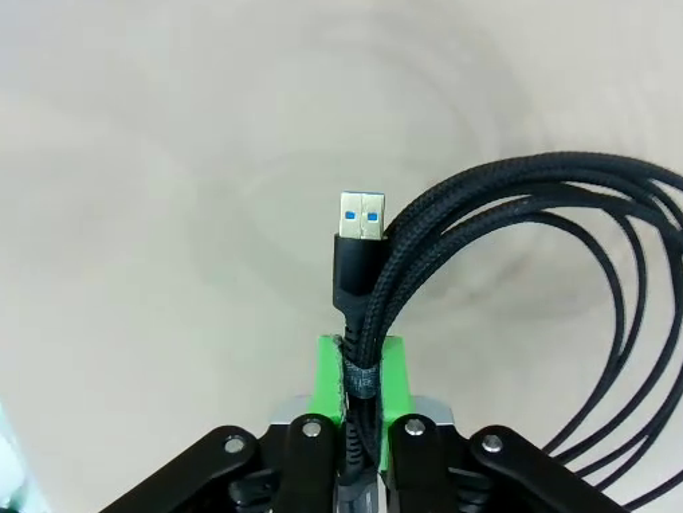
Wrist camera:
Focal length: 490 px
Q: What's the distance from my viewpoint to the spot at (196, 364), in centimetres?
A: Around 25.0 cm.
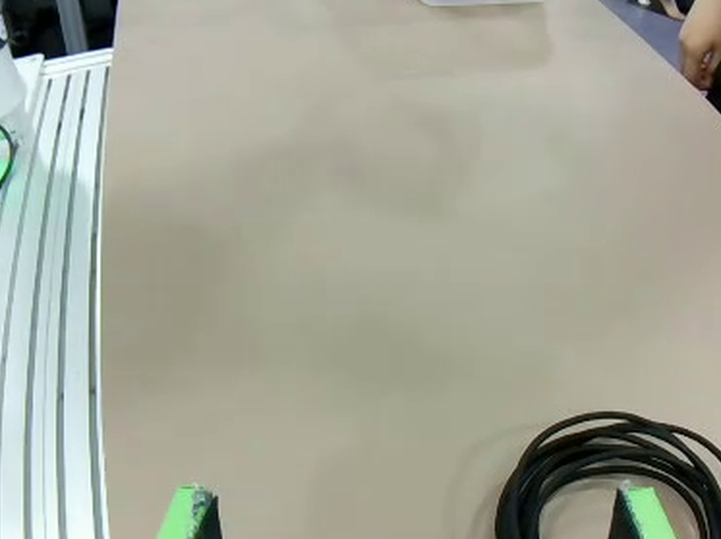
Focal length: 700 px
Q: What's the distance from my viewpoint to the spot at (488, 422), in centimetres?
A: Around 39.3 cm.
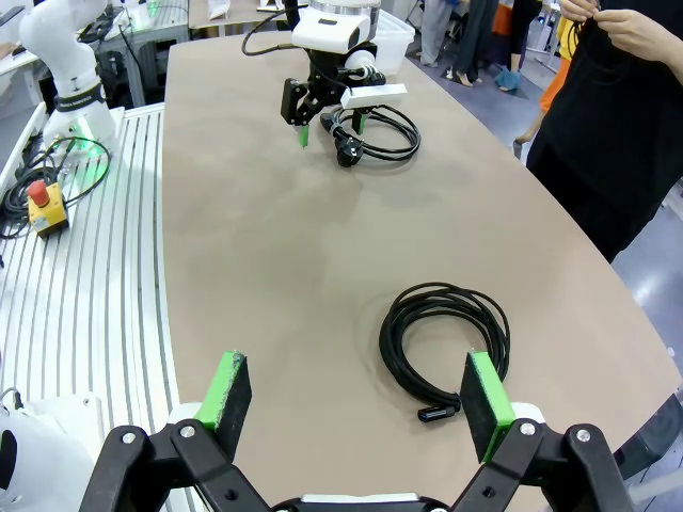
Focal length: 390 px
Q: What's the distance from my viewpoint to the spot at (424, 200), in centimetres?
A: Around 53.3 cm.
